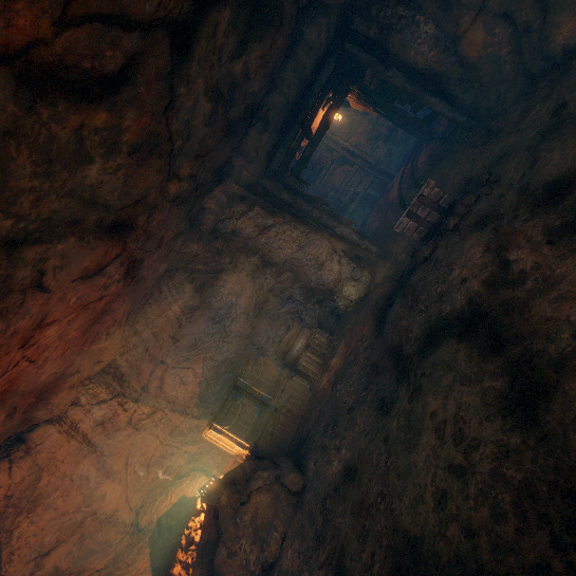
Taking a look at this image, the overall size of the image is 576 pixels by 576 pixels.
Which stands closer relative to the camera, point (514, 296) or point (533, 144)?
point (514, 296)

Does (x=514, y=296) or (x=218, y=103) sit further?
(x=218, y=103)

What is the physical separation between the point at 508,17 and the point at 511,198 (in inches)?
182

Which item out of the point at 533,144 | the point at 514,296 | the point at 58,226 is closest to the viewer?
the point at 514,296

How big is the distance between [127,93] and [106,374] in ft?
24.0

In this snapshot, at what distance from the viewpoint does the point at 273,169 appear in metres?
10.2

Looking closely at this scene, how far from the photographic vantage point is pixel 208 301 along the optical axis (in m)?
10.7

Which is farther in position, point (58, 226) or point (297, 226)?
point (297, 226)

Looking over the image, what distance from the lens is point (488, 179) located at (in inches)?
232

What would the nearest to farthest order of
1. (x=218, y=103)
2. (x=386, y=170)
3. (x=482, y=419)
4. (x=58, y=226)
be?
(x=482, y=419), (x=58, y=226), (x=218, y=103), (x=386, y=170)

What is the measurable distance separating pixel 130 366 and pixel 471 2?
38.5 ft

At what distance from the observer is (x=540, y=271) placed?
3555 mm

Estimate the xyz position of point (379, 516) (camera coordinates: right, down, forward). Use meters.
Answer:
(0.98, 2.45, 3.77)

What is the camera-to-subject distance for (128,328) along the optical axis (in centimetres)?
882

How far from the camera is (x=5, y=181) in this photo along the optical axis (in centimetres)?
304

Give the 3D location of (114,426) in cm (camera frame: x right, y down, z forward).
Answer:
(-461, 366, 900)

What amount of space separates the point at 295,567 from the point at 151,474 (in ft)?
19.8

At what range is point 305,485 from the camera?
5881 millimetres

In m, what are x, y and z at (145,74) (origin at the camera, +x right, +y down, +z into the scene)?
(-1.60, -2.39, 3.65)

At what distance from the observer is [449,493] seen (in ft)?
10.0

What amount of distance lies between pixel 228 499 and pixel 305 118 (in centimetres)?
936

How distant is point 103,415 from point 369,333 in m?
6.94

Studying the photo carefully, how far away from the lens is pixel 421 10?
7.85m
